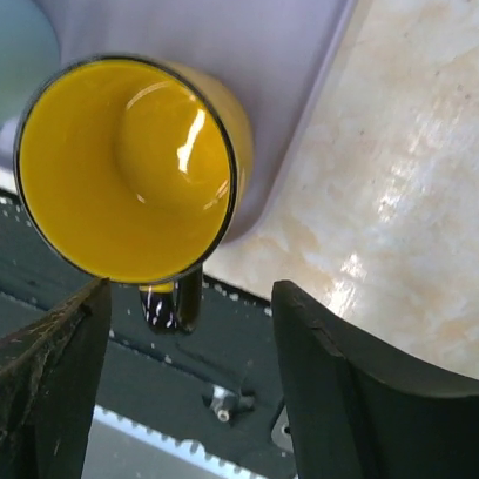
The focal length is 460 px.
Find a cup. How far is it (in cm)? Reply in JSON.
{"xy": [134, 153], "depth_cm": 24.8}
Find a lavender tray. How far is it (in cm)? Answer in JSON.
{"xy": [251, 11], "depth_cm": 22.3}
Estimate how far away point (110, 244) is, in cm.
20.3
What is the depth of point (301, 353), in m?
0.10
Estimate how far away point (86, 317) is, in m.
0.11
